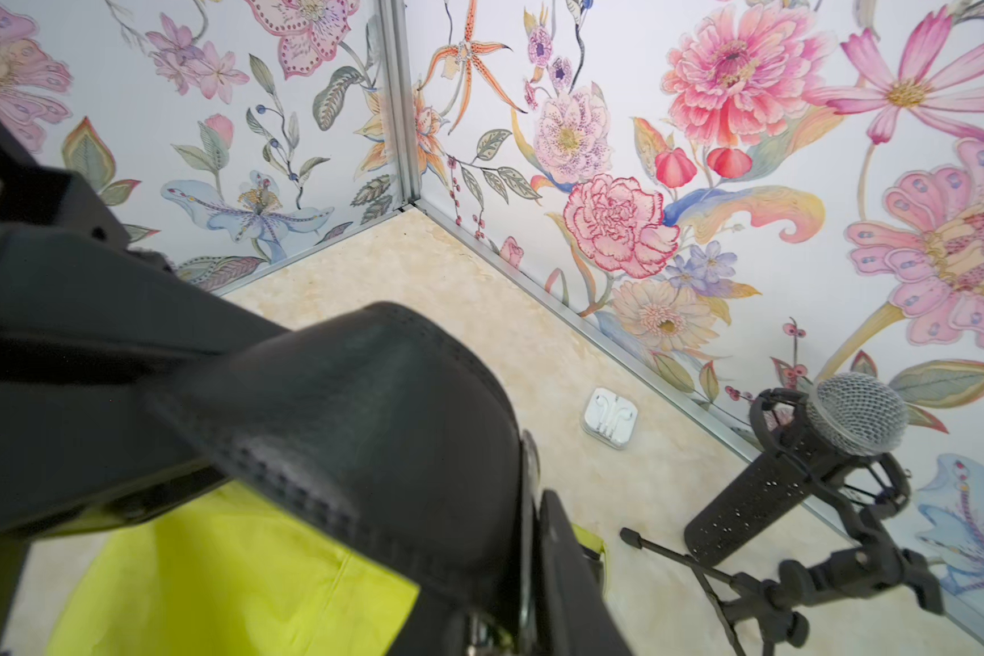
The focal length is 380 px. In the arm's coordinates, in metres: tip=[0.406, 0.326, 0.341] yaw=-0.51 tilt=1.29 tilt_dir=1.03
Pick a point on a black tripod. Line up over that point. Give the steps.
Black tripod: pixel (867, 569)
Going straight down, the gripper lands at: (508, 518)
Error right in the image ≈ 0.217 m
Error up in the image ≈ 0.028 m (as if seen from straight overhead; perspective puts the point's pixel below the landing spot)
Image right, in the arm's axes = (cos(yaw), sin(yaw)) = (cos(-0.51), sin(-0.51)) = (0.873, -0.488)
Image up, in the arm's axes = (-sin(yaw), cos(yaw)) = (0.488, 0.873)
Move = error right × image right + error up × image up = 0.217 × (0.873, -0.488) + 0.028 × (0.488, 0.873) = (0.203, -0.081) m
Goal = tip + move = (0.406, 0.326) + (0.203, -0.081) = (0.609, 0.245) m
Distance to move = √(0.203² + (-0.081)²) = 0.219 m
Lined up before the move (within 0.02 m)? 0.219 ≥ 0.02, so no
